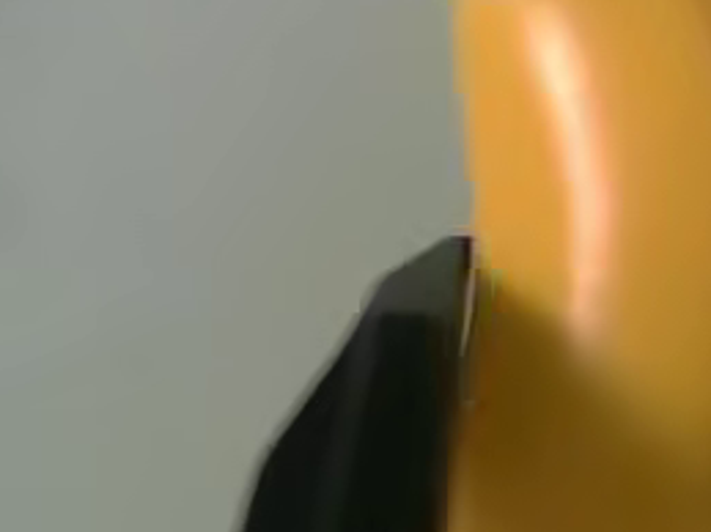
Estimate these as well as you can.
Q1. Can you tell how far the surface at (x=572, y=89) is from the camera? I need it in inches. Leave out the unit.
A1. 4.1

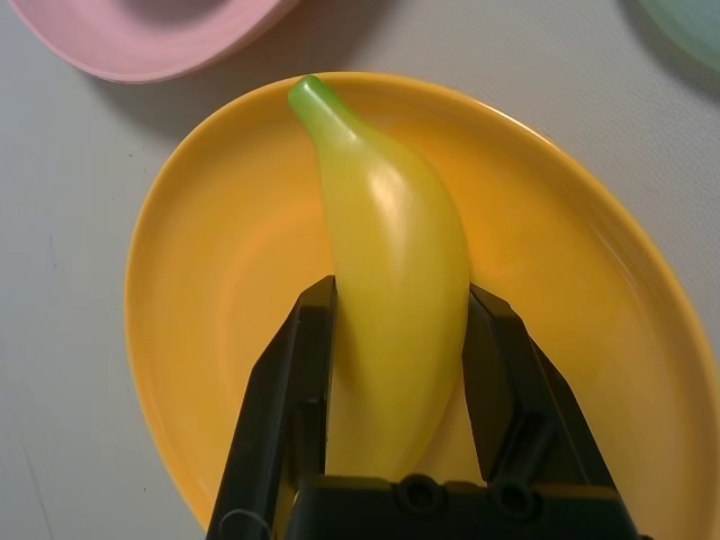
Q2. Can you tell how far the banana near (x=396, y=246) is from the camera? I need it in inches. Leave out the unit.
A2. 4.1

